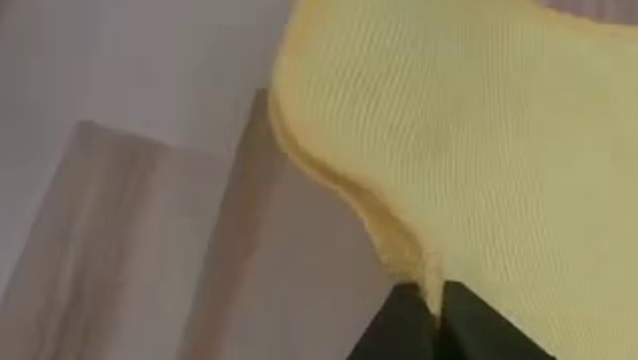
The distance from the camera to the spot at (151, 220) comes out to 18 cm.
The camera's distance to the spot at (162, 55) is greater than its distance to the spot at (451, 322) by 11 cm.
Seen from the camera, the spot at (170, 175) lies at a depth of 18 cm.
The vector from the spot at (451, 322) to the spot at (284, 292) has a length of 9 cm.
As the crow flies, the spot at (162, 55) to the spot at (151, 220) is 5 cm.
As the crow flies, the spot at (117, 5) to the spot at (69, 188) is 6 cm.
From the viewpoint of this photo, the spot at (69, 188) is 17 cm away.
